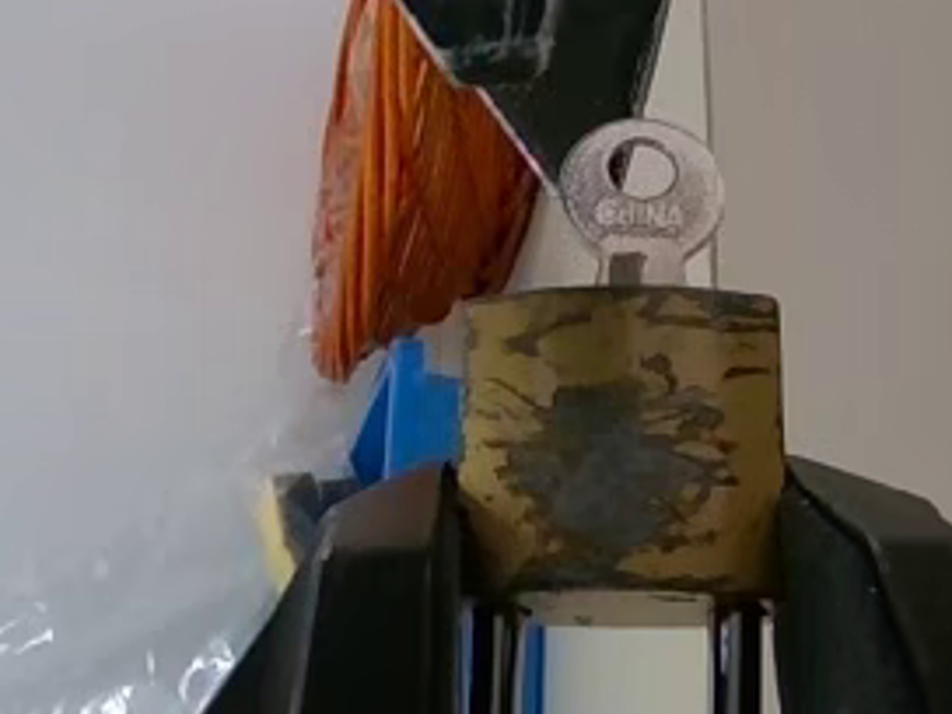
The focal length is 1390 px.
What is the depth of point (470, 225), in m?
0.54
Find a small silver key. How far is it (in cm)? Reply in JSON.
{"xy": [638, 197], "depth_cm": 10.4}
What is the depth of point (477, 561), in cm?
9.6
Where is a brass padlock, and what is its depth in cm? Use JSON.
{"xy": [617, 435], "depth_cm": 9.3}
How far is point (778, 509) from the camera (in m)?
0.10
